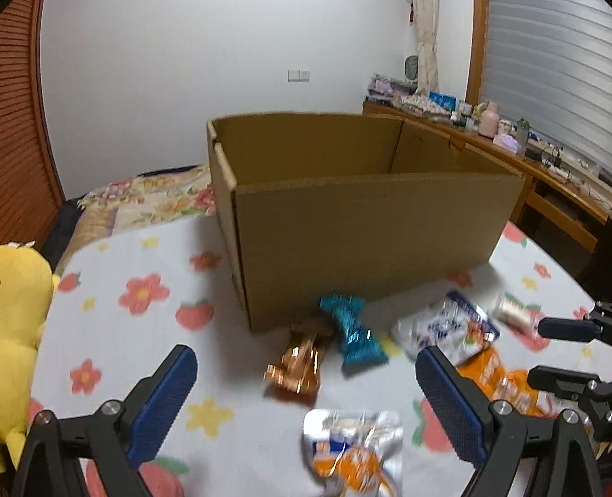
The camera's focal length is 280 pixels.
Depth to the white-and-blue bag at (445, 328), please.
197 mm.
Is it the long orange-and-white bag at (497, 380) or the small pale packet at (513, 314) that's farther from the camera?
The small pale packet.
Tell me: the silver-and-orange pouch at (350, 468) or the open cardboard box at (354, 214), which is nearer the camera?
The silver-and-orange pouch.
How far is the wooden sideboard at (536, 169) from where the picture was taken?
977 mm.
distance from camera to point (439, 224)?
211 mm.
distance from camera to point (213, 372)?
178 mm.
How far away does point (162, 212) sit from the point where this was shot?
911 mm.
